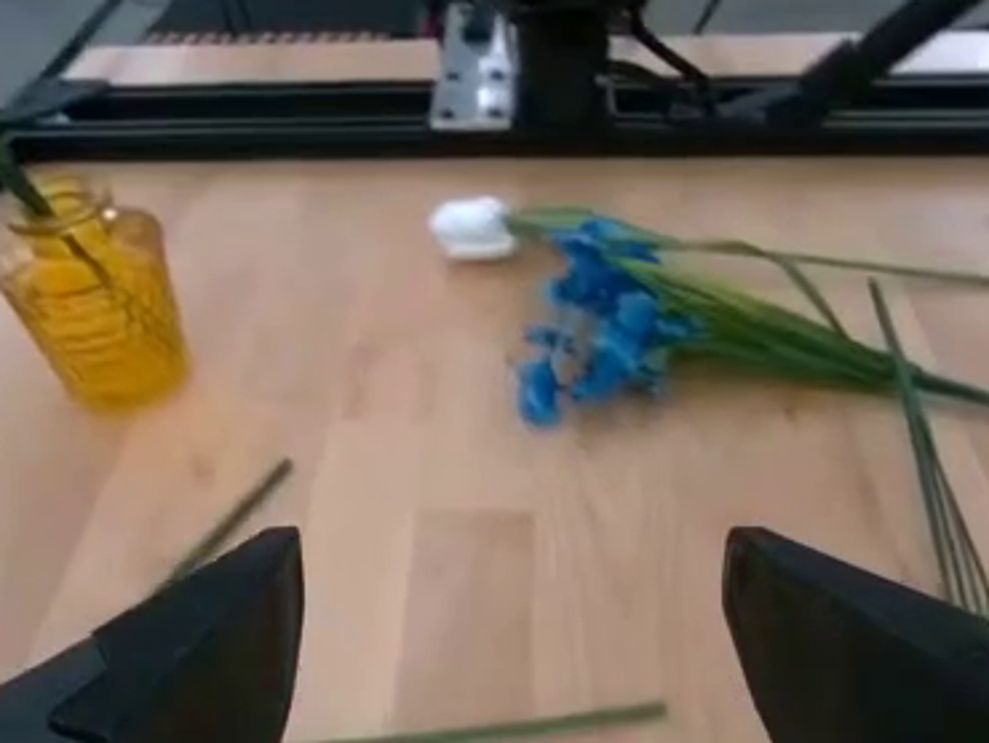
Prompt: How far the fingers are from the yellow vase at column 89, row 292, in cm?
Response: It measures 30.9 centimeters.

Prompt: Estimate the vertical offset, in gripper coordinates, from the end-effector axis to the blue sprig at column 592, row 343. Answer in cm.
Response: Move the gripper 4.2 centimeters down.

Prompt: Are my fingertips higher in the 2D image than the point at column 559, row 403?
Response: No.

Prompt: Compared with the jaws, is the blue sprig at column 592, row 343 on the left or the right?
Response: Going by the photo, right.

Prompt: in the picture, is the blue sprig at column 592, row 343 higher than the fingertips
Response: Yes.

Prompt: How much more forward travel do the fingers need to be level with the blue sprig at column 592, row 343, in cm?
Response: Estimated 28.9 centimeters.

